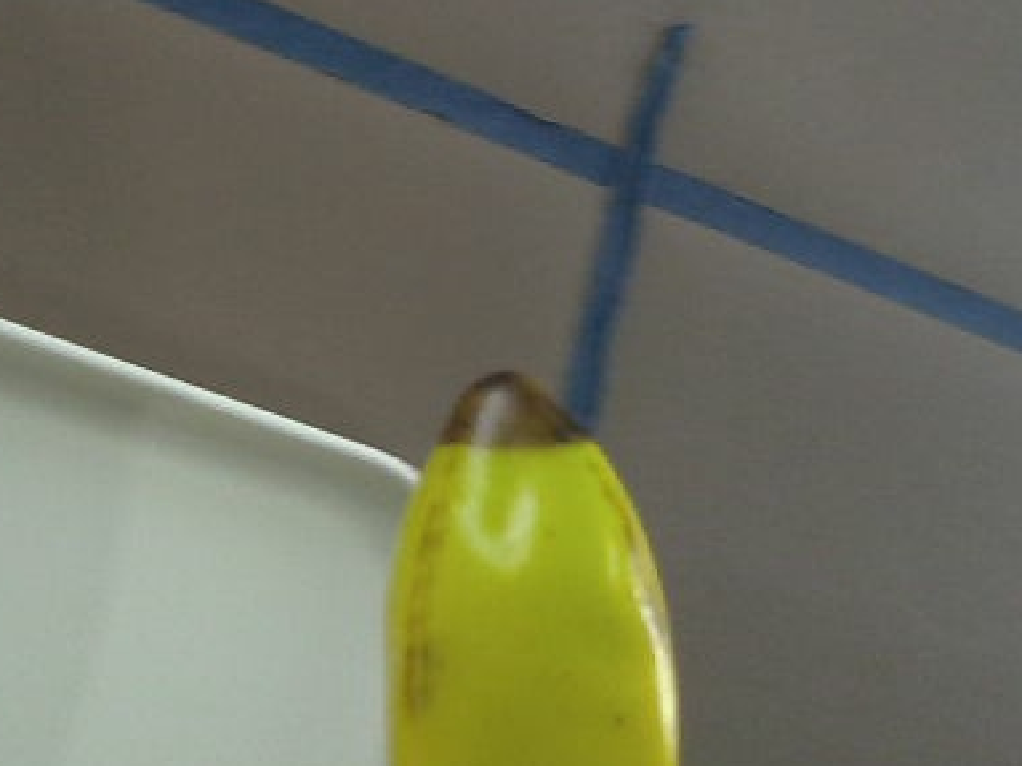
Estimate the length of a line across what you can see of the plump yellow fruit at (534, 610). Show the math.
Physical span: about 3.2 cm
Opposite edges: (389, 614), (663, 608)
Span in pixels = sqrt((663 - 389)^2 + (614 - 608)^2) = 274 px
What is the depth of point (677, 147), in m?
0.295
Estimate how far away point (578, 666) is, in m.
0.131
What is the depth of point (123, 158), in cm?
24.8
